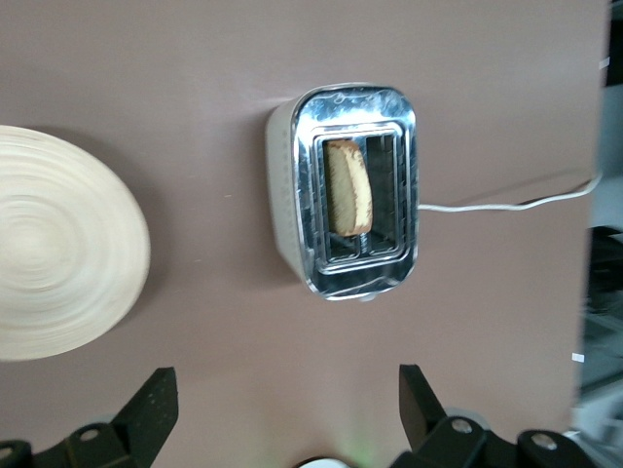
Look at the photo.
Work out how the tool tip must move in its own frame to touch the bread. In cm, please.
right: 5.0cm, then up: 7.9cm, then forward: 24.4cm
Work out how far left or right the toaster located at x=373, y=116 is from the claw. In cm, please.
right: 7.8cm
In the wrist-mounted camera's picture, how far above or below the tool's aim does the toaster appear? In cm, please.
up: 16.0cm
